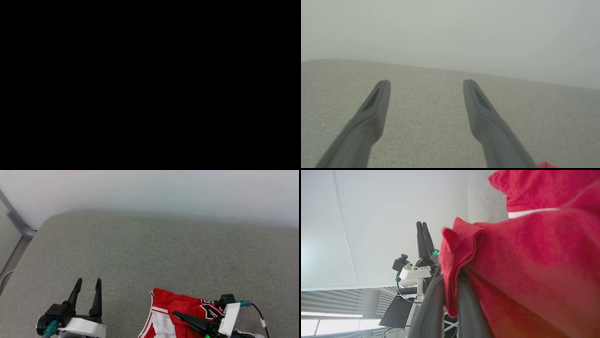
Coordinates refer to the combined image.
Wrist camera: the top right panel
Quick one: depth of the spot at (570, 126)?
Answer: It's about 0.368 m away.
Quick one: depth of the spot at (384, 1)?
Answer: It's about 0.571 m away.
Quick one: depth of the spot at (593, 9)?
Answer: It's about 0.617 m away.
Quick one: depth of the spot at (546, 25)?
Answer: It's about 0.635 m away.
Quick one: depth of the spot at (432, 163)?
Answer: It's about 0.255 m away.
